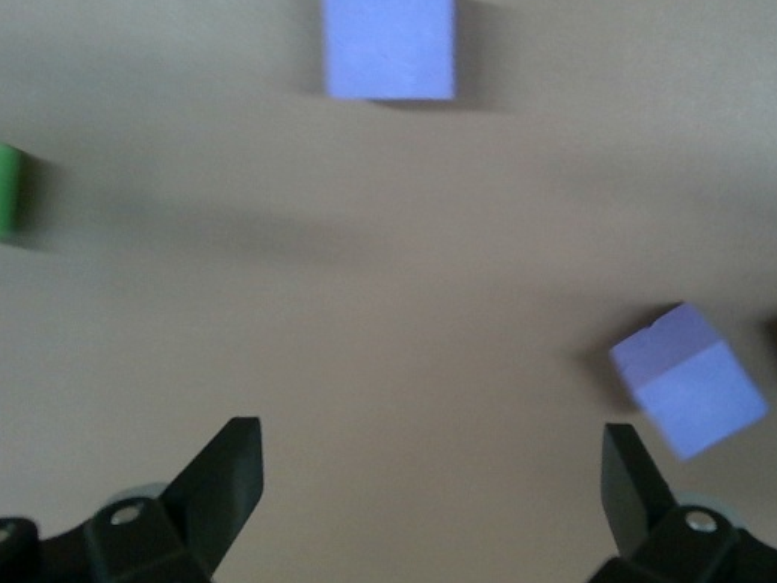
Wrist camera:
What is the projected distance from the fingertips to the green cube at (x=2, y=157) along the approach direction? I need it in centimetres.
19.3 centimetres.

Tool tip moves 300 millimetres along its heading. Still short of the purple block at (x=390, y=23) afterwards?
Nope.

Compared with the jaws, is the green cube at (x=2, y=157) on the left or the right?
Left.

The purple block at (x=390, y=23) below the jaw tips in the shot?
Nope.

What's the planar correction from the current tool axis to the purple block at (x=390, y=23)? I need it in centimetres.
Left 2.9 centimetres; up 15.5 centimetres.

